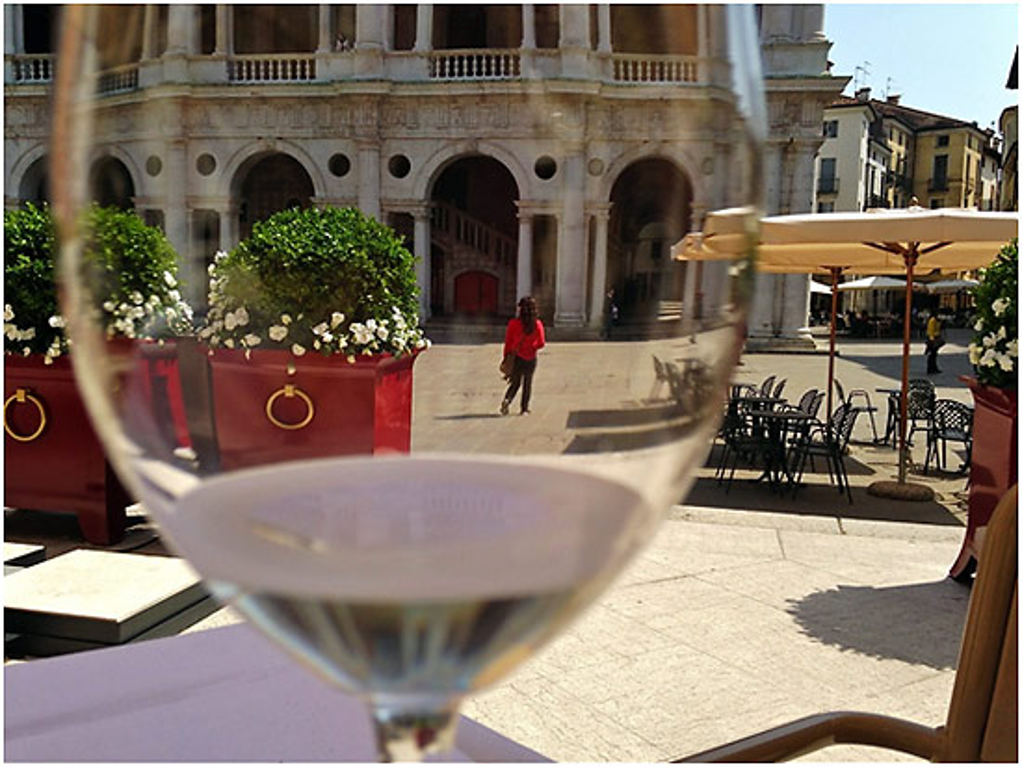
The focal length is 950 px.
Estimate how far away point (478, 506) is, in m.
0.358
